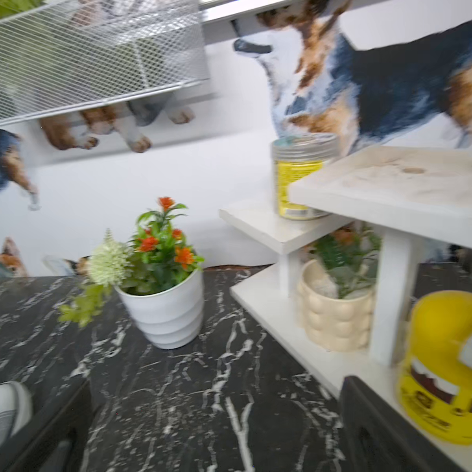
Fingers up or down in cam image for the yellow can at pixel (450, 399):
down
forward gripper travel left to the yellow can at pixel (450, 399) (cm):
8.0
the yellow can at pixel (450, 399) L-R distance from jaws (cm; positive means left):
-18.7
